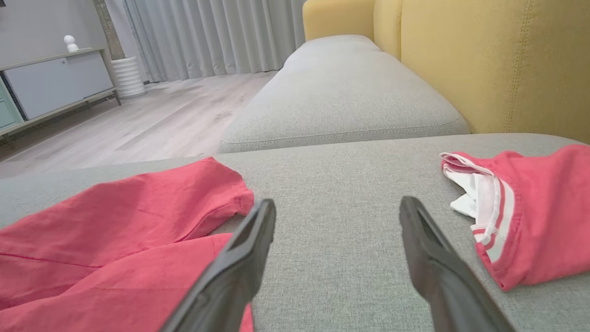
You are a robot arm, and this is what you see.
From the viewpoint of this photo, the spot at column 56, row 110 is 92 inches away.
The distance from the camera to the garment @ column 77, row 271 is 10 inches.
The distance separating the spot at column 307, row 318 and the garment @ column 77, row 271 is roughly 7 inches.
The distance of the spot at column 580, row 271 from the spot at column 298, row 61 is about 57 inches.
In the real scene, the spot at column 56, row 110 and the spot at column 133, row 193 are separated by 101 inches, point to point.
From where the picture was taken, the spot at column 307, row 318 is about 8 inches away.
Seen from the camera, of the spot at column 103, row 137 and the spot at column 298, row 61 the further one is the spot at column 103, row 137.
The distance from the camera to the spot at column 580, row 271 is 7 inches.
